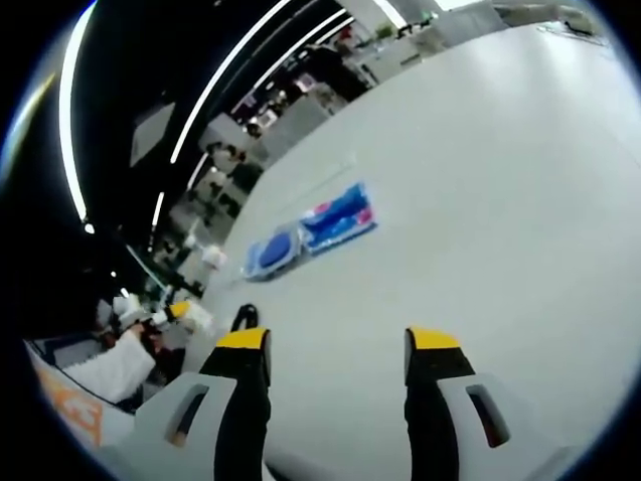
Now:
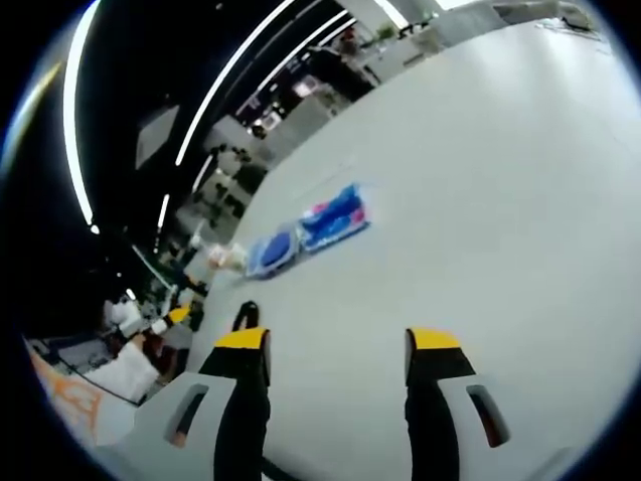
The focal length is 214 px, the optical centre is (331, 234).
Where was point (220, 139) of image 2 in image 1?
[215, 137]
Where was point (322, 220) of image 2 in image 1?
[325, 221]
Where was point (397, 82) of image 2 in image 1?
[395, 81]
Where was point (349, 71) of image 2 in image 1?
[346, 70]
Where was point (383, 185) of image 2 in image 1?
[388, 186]
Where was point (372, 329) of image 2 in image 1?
[382, 334]
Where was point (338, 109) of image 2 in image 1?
[335, 108]
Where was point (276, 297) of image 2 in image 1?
[276, 299]
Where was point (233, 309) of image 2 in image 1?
[231, 311]
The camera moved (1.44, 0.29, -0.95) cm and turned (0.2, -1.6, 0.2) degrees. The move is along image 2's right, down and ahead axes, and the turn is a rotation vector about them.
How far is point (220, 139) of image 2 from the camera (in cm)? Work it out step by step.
In image 1: (215, 137)
Lens distortion: too large to triangulate
Depth by eye ≈ 388.0 cm
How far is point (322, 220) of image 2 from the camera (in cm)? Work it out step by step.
In image 1: (325, 221)
Lens distortion: small
With the camera's turn undone = (325, 221) rotated by (-0.2, 1.6, -0.2) degrees = (331, 222)
Shift in x = 331 - 322 = 9 px, too small to triangulate
Depth by eye ≈ 35.7 cm
